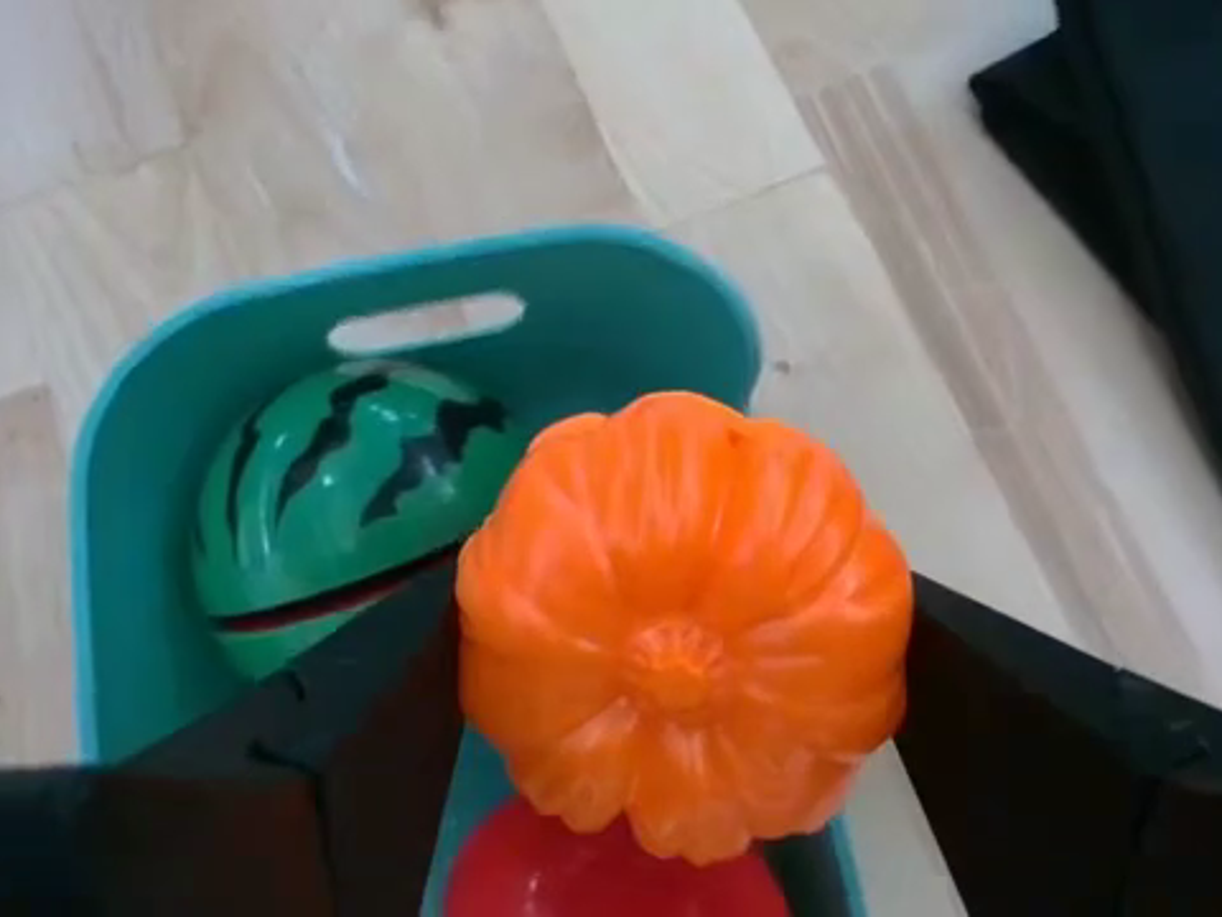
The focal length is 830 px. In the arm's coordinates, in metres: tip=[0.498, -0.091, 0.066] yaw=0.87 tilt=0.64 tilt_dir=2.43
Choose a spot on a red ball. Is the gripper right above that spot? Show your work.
Red ball: pixel (535, 869)
Going straight down, the gripper lands at: (683, 610)
Offset right in the picture ≈ -0.020 m
Offset up in the picture ≈ -0.034 m
Picture right, in the arm's axes = (cos(yaw), sin(yaw)) = (cos(0.87), sin(0.87)) = (0.645, 0.764)
Picture up, in the arm's axes = (-sin(yaw), cos(yaw)) = (-0.764, 0.645)
Move = offset right · picture right + offset up · picture up = -0.020 · (0.645, 0.764) + (-0.034) · (-0.764, 0.645) = (0.013, -0.037) m
New position = tip + move = (0.498, -0.091) + (0.013, -0.037) = (0.511, -0.128) m
Length of the move = √(0.013² + (-0.037)²) = 0.039 m
Lined up (within 0.02 m)? 0.039 ≥ 0.02, so no
